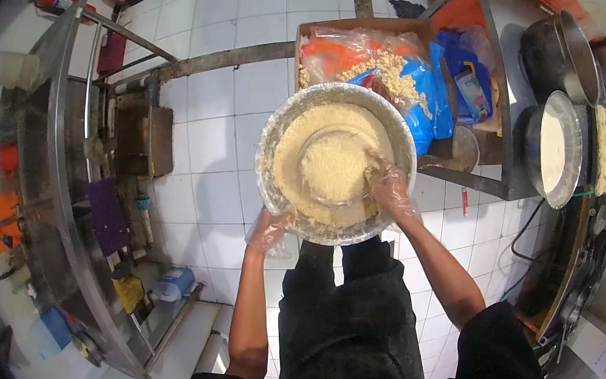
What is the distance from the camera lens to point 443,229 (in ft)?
4.320

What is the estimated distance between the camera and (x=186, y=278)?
4.183 ft

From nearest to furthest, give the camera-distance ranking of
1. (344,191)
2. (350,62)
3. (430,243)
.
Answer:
1. (430,243)
2. (344,191)
3. (350,62)

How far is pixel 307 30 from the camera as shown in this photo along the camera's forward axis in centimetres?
57.8

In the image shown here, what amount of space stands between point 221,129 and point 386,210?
109.1cm

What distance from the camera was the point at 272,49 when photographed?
1.194m

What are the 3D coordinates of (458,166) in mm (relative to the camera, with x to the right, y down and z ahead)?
(709, -100, 911)

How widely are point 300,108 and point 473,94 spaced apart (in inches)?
31.72

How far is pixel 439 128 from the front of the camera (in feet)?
1.984

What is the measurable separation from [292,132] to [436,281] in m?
0.455

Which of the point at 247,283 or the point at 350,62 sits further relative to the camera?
the point at 350,62

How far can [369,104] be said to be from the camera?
0.483m

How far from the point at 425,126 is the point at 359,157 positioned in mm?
288

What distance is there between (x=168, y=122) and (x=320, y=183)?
1171 millimetres

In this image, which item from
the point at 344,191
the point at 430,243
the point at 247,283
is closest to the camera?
the point at 430,243

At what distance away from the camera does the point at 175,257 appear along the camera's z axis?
1.324 meters

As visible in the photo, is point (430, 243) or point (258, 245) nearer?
point (430, 243)

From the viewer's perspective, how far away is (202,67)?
118.9 cm

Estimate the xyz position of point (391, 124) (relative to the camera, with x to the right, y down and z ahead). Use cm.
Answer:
(20.3, -14.9, 50.4)

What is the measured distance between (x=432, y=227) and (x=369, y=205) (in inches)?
41.29

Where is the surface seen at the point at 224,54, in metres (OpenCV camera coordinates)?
(-0.482, -0.786, 1.183)

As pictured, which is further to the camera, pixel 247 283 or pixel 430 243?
pixel 247 283

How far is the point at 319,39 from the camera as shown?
0.579 meters
